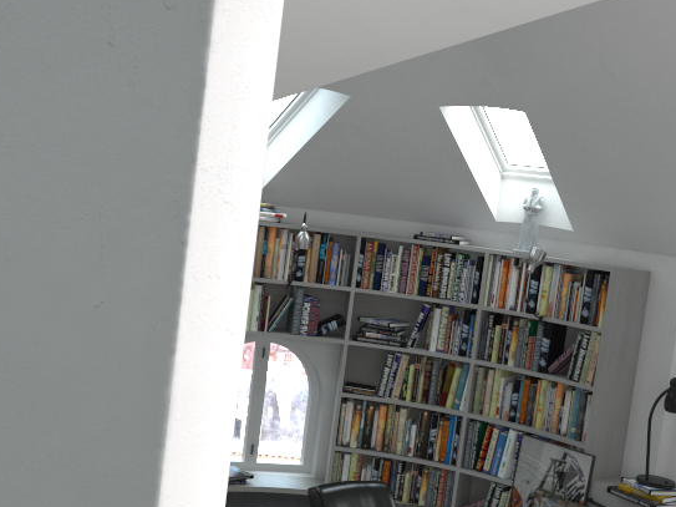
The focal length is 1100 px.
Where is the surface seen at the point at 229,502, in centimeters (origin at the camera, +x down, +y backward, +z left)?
(176, -774, 77)

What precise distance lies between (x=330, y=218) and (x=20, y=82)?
19.9ft

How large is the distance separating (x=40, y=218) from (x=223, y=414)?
59cm

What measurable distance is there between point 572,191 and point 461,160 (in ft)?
2.45

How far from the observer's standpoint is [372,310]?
26.7 feet

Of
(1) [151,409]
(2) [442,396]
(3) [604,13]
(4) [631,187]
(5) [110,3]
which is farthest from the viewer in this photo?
(2) [442,396]

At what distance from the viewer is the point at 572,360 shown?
7.26 metres

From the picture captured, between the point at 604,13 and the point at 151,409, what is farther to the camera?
the point at 604,13

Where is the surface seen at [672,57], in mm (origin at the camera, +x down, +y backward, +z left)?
(-917, -5277, -1572)

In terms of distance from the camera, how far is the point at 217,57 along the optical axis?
2.28 metres

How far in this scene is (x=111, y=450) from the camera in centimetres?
225

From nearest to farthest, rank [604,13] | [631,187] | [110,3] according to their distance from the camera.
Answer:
1. [110,3]
2. [604,13]
3. [631,187]

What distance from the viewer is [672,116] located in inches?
225

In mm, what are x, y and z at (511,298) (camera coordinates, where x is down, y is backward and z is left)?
(307, -7567, -1178)

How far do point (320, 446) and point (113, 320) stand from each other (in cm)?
616

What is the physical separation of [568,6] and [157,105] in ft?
6.21

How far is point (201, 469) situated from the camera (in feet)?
7.75

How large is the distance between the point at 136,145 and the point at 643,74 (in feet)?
12.8

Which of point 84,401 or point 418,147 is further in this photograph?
point 418,147

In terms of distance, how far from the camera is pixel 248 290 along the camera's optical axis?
238 cm

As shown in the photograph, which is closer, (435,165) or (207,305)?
(207,305)

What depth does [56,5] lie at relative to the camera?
2088 mm

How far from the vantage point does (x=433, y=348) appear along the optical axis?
7.84 m
